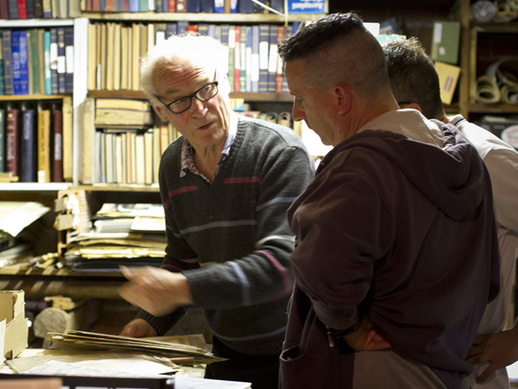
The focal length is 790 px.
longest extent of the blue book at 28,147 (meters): 0.25
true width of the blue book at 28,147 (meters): 0.05
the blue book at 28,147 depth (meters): 2.73
